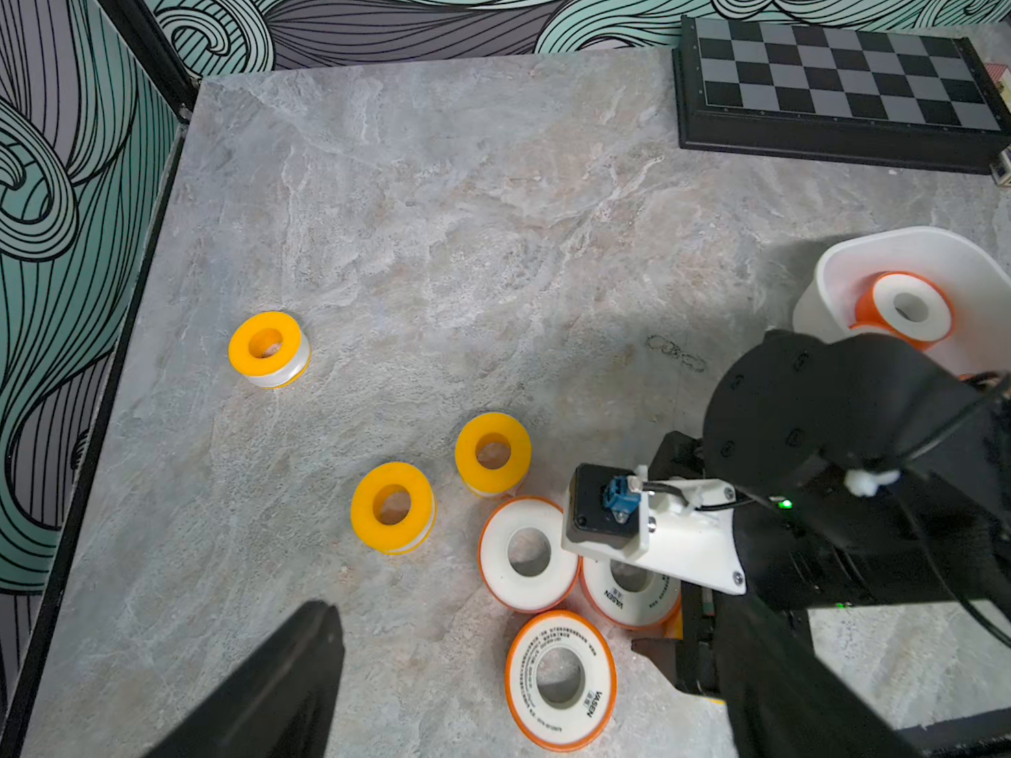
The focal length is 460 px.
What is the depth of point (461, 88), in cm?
59.2
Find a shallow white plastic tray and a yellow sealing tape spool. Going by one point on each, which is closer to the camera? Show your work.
Shallow white plastic tray: at (1001, 336), depth ≈ 40.0 cm
Yellow sealing tape spool: at (389, 479), depth ≈ 34.6 cm
Comparison: 34.6 < 40.0
Closer: yellow sealing tape spool
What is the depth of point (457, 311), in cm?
43.8
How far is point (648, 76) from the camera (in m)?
0.603
